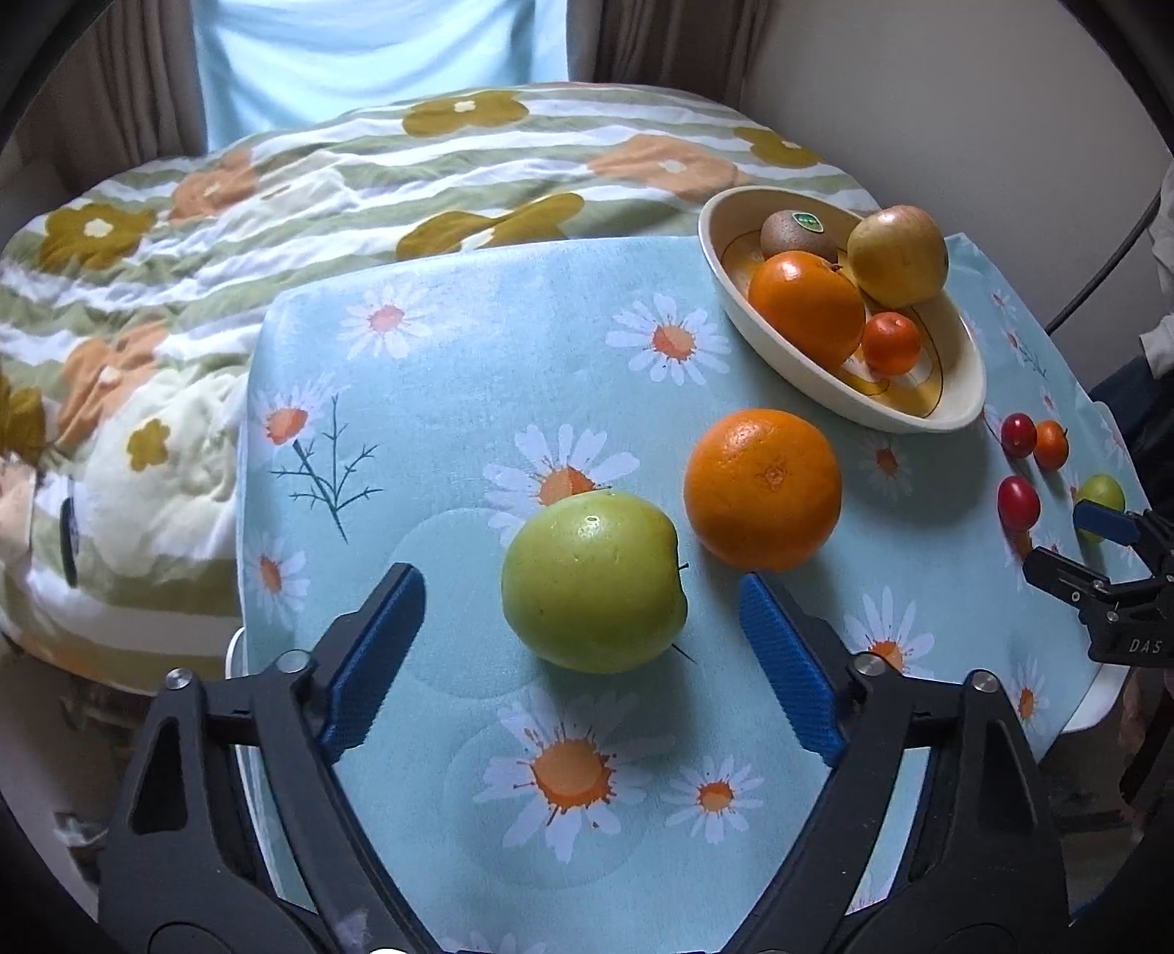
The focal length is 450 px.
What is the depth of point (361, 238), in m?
0.521
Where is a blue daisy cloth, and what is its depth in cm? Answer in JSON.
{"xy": [540, 809], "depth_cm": 11.2}
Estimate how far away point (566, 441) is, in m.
0.181
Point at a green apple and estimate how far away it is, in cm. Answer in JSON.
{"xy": [593, 594], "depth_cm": 10.7}
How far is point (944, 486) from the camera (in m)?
0.188
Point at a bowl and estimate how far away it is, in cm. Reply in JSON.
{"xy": [939, 395], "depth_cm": 20.7}
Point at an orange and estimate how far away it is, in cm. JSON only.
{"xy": [764, 488], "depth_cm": 13.1}
